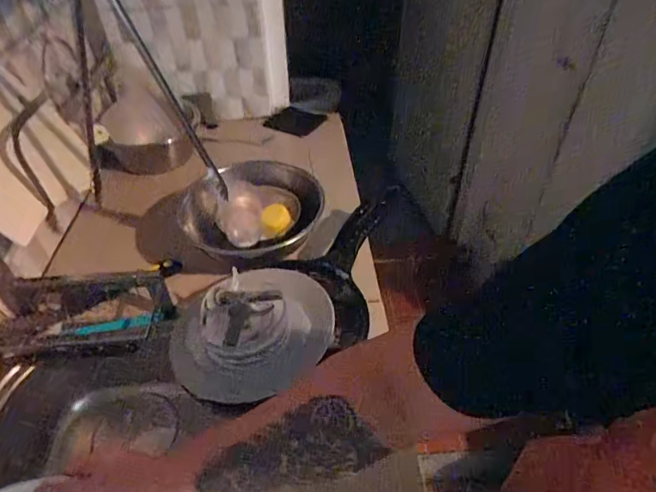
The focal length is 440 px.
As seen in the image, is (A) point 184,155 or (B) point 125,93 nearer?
(A) point 184,155

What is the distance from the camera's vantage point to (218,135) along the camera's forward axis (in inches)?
42.26

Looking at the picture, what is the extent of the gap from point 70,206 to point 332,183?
61.3 centimetres

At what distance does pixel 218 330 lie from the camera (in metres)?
0.560

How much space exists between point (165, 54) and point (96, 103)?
0.217 metres

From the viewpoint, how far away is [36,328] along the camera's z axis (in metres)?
0.626

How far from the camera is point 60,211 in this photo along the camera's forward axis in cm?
79.0

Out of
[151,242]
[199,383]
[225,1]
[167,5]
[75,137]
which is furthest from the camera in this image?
[225,1]

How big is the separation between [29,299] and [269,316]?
1.243ft

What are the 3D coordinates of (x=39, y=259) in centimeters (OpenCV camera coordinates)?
(-50.6, 2.4, 76.0)

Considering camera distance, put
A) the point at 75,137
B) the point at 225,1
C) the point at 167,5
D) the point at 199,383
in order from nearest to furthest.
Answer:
the point at 199,383
the point at 75,137
the point at 167,5
the point at 225,1

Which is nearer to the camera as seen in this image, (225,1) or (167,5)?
(167,5)

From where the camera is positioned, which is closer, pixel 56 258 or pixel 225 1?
pixel 56 258

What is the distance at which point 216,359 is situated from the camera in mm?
566

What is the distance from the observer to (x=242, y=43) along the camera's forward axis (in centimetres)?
116.1

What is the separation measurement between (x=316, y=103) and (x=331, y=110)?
0.072 metres

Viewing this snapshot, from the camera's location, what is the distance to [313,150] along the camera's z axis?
1.088 m

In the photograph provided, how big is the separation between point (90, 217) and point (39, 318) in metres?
0.260

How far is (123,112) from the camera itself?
1.126 m

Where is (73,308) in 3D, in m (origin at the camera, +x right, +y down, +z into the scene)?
(-0.386, 0.095, 0.659)

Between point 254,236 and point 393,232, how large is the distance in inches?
9.40

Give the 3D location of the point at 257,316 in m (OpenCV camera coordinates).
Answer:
(-0.094, 0.093, 0.582)

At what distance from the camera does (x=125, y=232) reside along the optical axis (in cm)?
85.8
